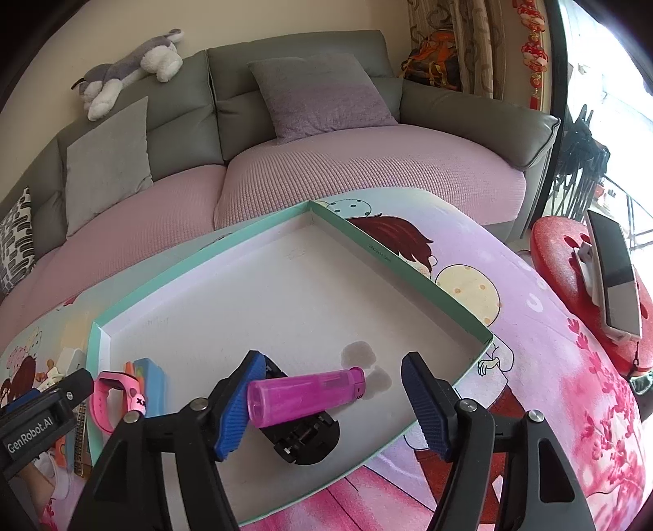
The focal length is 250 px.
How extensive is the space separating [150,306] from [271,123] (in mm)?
730

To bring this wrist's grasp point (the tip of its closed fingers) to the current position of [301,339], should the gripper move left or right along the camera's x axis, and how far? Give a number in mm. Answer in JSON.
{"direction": "left", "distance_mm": 23}

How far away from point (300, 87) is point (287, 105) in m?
0.082

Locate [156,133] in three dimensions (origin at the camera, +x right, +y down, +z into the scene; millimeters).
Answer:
(-619, -552, 603)

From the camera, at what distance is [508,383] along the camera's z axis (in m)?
0.132

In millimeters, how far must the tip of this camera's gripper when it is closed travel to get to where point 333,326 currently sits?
57

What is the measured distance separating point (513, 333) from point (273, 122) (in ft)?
2.559

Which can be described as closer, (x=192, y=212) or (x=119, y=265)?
(x=119, y=265)

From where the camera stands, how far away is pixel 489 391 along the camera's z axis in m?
0.133

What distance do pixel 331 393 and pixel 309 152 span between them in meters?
0.528

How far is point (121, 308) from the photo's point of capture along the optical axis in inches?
7.77

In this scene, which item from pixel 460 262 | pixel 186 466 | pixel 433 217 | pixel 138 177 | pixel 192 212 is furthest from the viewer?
pixel 138 177

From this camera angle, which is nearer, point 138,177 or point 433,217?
point 433,217

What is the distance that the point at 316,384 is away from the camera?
11.0 cm

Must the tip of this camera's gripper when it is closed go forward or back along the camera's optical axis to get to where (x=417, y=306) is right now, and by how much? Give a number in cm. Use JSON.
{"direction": "forward", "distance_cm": 5.9}

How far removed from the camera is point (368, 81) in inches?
25.61

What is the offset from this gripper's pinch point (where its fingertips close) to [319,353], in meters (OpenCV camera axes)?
(-0.009, 0.009, 0.043)

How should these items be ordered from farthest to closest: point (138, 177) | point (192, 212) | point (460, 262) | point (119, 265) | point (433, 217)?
point (138, 177) > point (192, 212) > point (119, 265) > point (433, 217) > point (460, 262)

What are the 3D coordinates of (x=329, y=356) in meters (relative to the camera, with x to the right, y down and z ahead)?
(-0.001, 0.047, 0.169)

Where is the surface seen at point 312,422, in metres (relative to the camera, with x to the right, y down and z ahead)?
(-0.009, 0.068, 0.116)

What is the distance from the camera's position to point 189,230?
1.251 feet

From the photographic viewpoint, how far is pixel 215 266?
244 millimetres

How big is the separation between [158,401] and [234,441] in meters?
0.114

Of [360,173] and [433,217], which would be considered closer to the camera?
[433,217]

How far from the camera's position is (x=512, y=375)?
0.443 feet

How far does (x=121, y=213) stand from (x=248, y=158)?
15.05 inches

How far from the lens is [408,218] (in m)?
0.271
